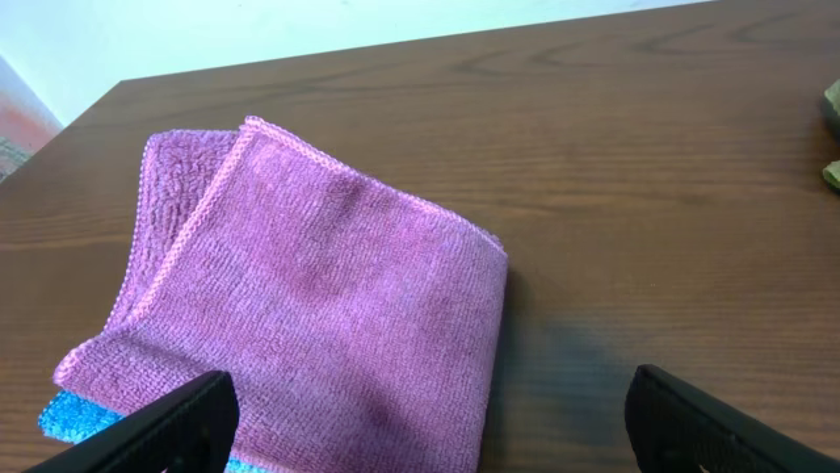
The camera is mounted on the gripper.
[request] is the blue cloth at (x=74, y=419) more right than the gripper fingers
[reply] No.
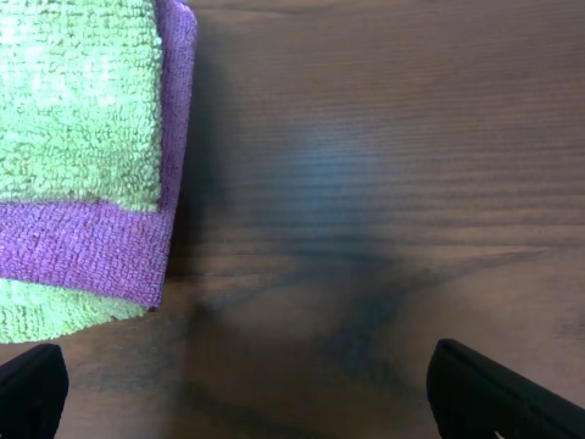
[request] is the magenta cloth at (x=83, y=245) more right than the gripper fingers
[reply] No.
